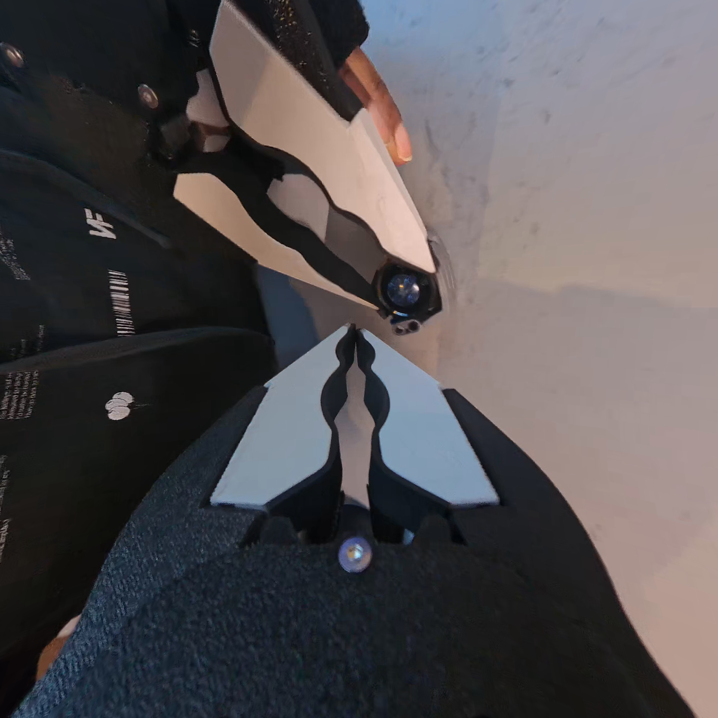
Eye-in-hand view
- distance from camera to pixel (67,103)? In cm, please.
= 10.0
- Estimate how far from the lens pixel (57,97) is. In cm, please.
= 9.9
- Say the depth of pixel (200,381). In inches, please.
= 9.4
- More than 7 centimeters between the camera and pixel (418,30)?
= Yes
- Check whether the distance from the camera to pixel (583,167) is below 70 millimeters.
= No
